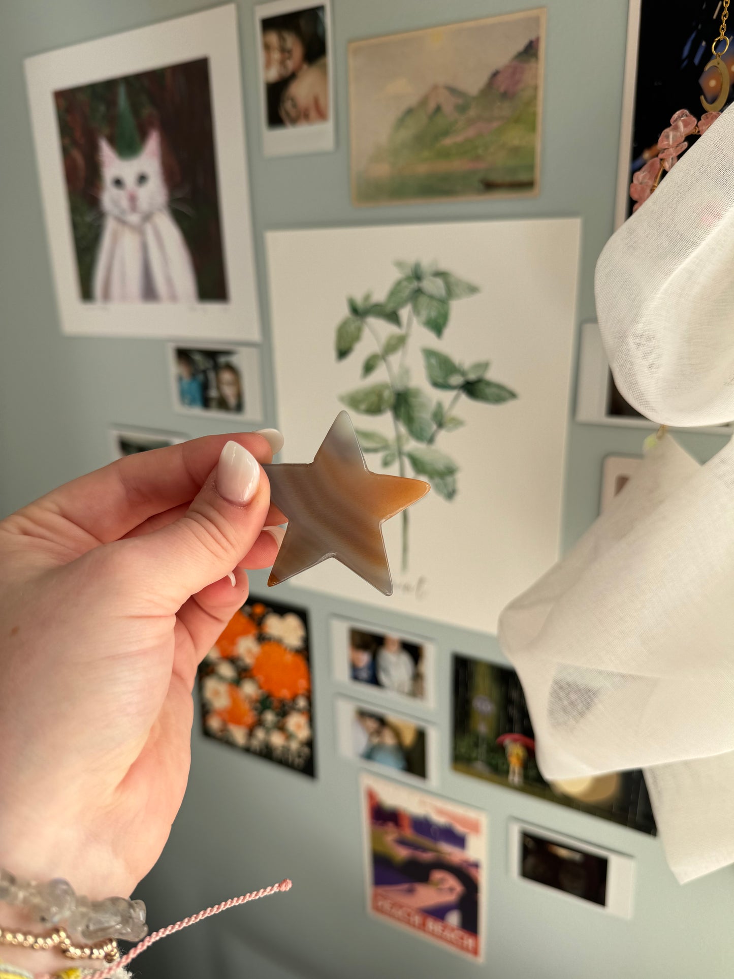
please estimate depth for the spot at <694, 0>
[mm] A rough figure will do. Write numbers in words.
Five hundred twenty-six millimetres
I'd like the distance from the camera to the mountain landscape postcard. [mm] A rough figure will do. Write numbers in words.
Six hundred seven millimetres
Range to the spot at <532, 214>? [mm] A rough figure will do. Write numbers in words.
Six hundred five millimetres
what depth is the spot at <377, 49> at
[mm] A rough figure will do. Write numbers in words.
Six hundred nineteen millimetres
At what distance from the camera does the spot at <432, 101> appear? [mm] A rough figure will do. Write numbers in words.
Six hundred eleven millimetres
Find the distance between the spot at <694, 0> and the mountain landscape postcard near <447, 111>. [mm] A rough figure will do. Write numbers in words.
One hundred sixty-six millimetres
